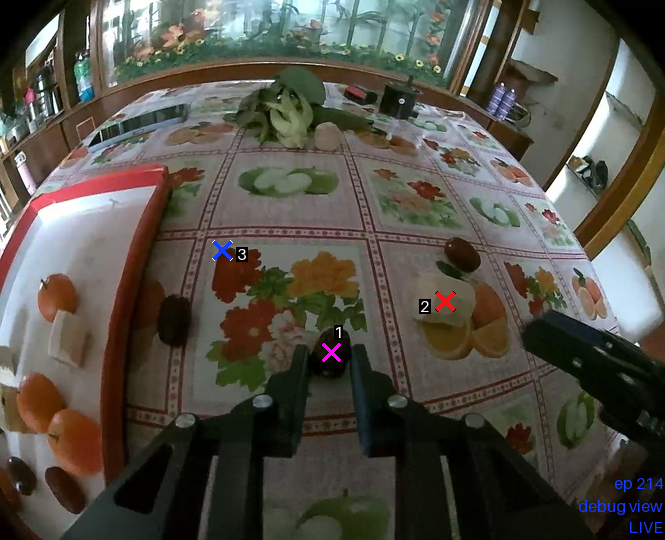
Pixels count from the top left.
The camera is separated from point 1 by 4.6 inches.
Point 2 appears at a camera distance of 5.4 inches.
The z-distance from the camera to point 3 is 6.1 inches.
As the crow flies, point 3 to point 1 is 3.8 inches.
